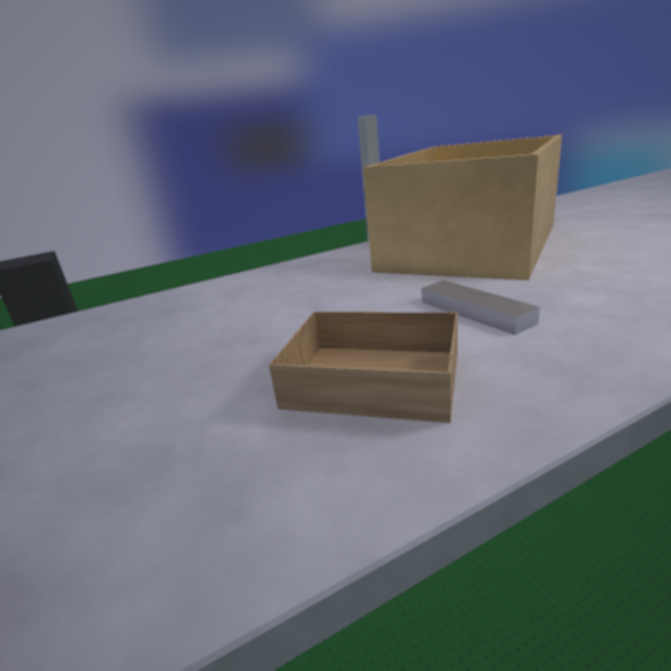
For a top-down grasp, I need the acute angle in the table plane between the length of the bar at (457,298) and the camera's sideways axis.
~57 degrees
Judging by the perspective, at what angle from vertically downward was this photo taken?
~65 degrees
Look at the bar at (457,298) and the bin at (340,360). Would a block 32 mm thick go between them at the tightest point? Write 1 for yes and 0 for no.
1
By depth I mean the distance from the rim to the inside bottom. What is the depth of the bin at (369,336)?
~36 mm
